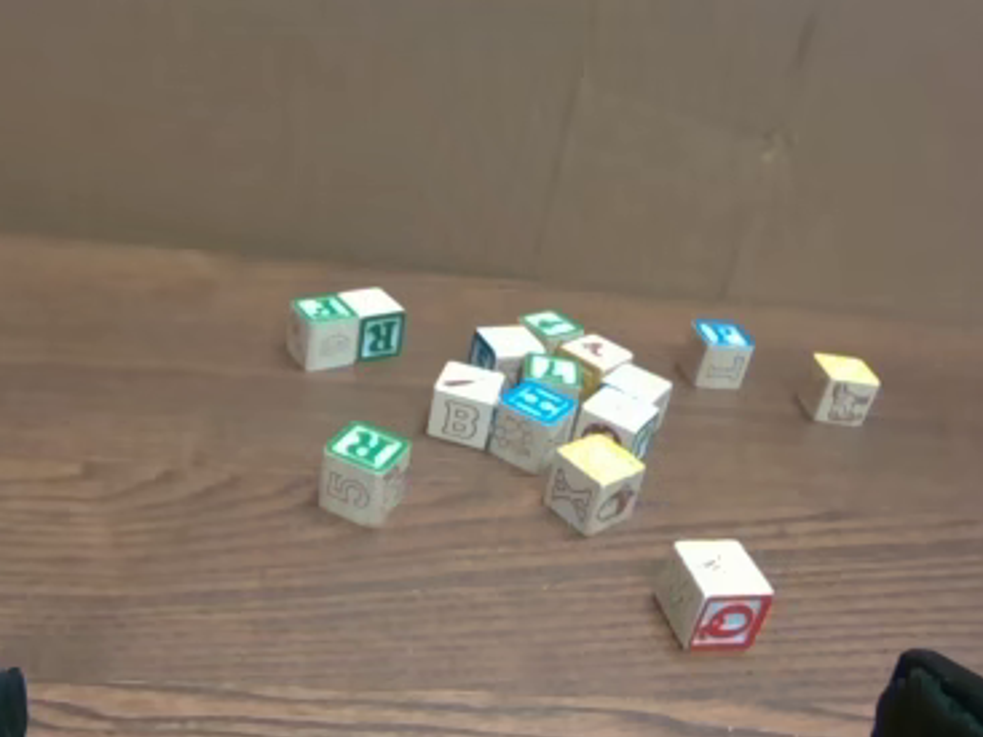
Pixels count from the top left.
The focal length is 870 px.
The small cube seen at (470, 387) on the left side of the tool? Answer in JSON. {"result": false}
How far must you still advance to be level with the small cube seen at (470, 387)? Answer in cm. Answer in JSON. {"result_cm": 31.5}
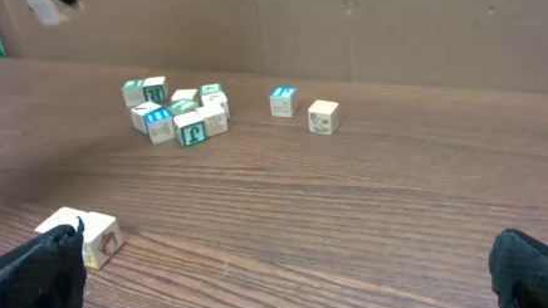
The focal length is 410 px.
The green-faced cube seen at (190, 125) on the left side of the tool? Answer in JSON. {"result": true}
How far must you still advance to be level with the green-faced cube seen at (190, 125)? Answer in cm. Answer in JSON. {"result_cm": 36.3}
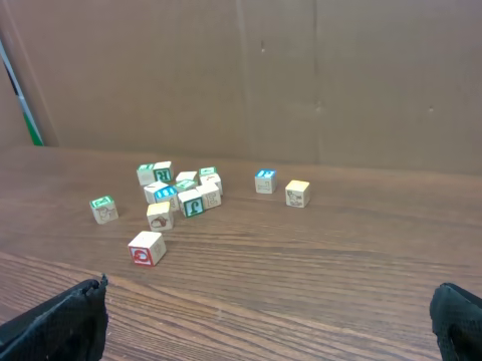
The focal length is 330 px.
The white cube seen at (297, 189) on the left side of the tool? Answer in JSON. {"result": false}
How far must you still advance to be level with the white cube seen at (297, 189)? Answer in cm. Answer in JSON. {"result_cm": 37.0}
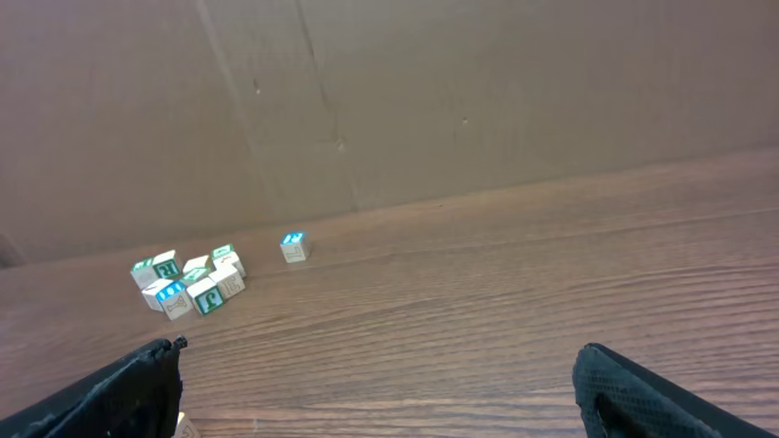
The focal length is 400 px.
The whitish cube seen at (225, 275) on the left side of the tool? Answer in JSON. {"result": true}
How far must you still advance to be level with the whitish cube seen at (225, 275)? Answer in cm. Answer in JSON. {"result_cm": 34.6}
